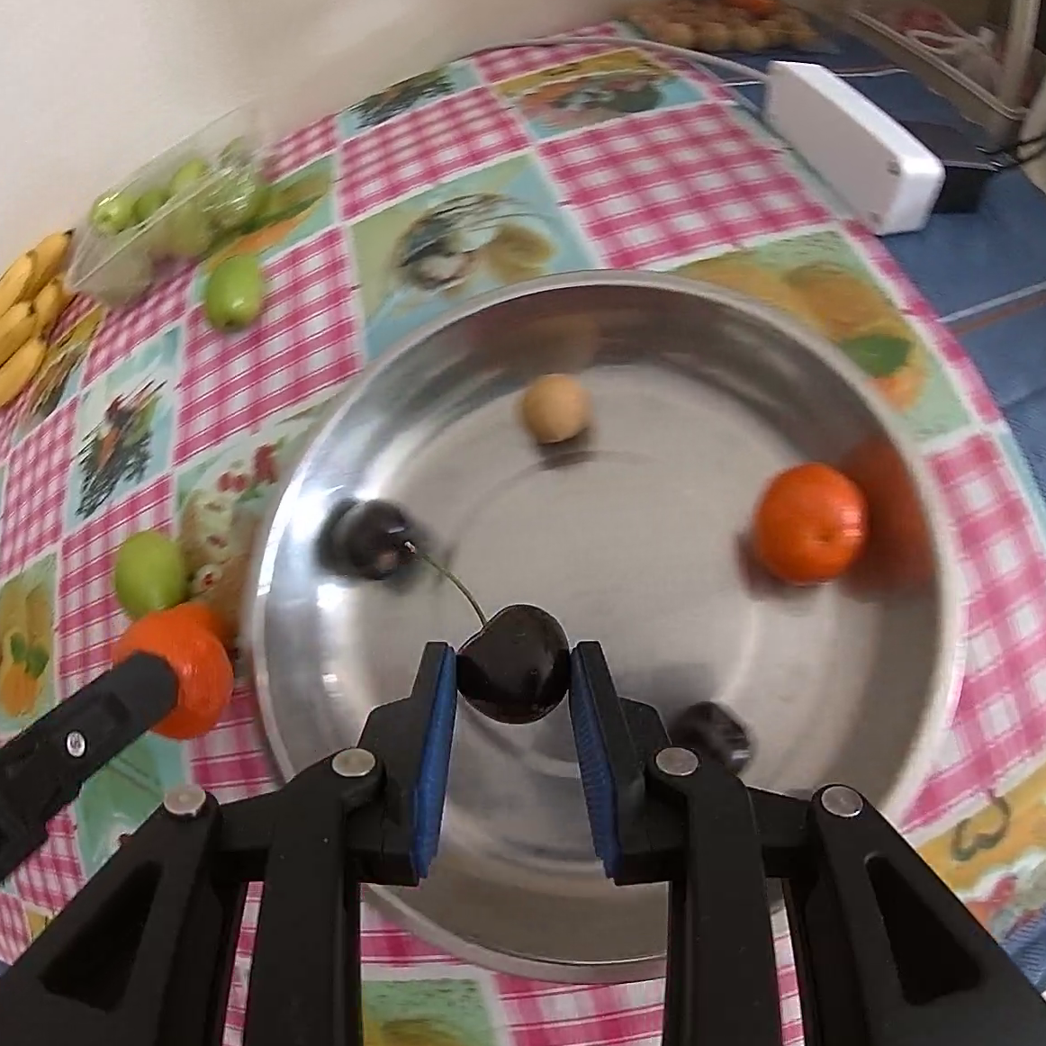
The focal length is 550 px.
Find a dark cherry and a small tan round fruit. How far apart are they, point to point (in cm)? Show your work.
Dark cherry: pixel (513, 664), depth ≈ 11.6 cm
Small tan round fruit: pixel (554, 409), depth ≈ 18.8 cm
Gap across the image ≈ 7.1 cm
Depth gap = 18.8 - 11.6 = 7.2 cm
Total distance = √(gap across the image² + depth gap²) = √(7.1² + 7.2²) = 10.1 cm
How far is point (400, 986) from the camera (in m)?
0.15
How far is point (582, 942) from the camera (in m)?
0.12
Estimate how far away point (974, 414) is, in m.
0.16
